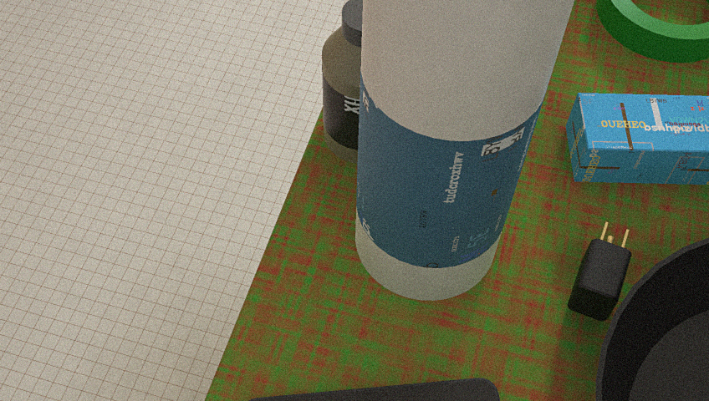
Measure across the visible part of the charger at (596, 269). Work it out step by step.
Actual span ≈ 2.5 cm
Edges: (580, 264), (624, 278)
Span in pixels = √((624 - 580)² + (278 - 264)²) = 46 px
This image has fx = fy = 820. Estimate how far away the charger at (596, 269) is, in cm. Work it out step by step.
Distance from the camera = focal length × actual span / span in pixels = 820 × 2.5 / 46 = 44.6 cm
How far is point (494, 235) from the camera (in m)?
0.457
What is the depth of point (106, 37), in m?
1.802
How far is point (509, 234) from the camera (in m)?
0.519
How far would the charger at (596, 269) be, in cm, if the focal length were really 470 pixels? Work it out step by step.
Distance from the camera = focal length × actual span / span in pixels = 470 × 2.5 / 46 = 25.5 cm
